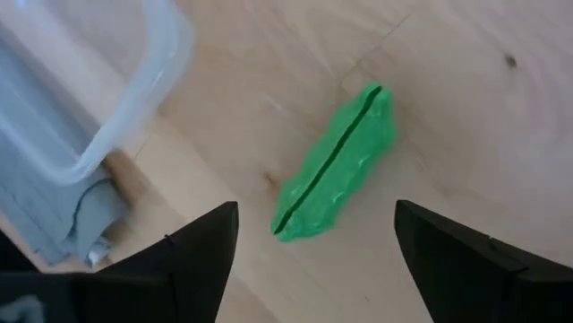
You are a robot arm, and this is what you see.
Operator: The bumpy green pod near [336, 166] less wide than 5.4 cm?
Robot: yes
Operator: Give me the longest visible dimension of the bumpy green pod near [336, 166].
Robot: 9.1 cm
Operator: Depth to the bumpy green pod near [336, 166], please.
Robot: 13.4 cm
